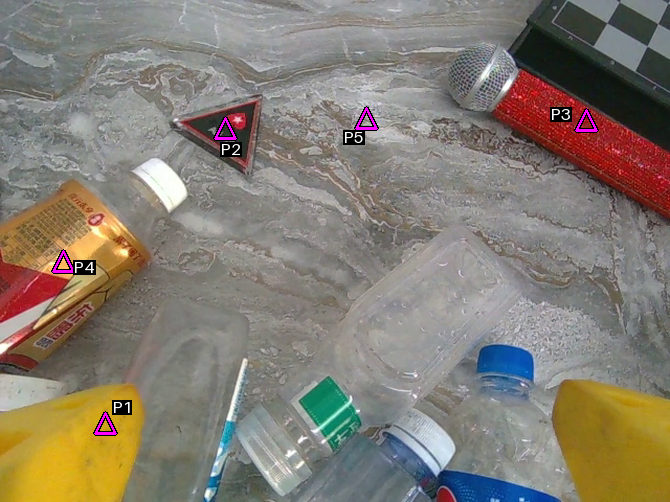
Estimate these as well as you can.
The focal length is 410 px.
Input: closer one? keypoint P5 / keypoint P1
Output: keypoint P1
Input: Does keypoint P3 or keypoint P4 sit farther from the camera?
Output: keypoint P3
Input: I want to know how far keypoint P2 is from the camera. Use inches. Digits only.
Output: 11.4
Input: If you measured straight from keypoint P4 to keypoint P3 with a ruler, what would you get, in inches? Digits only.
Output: 13.8
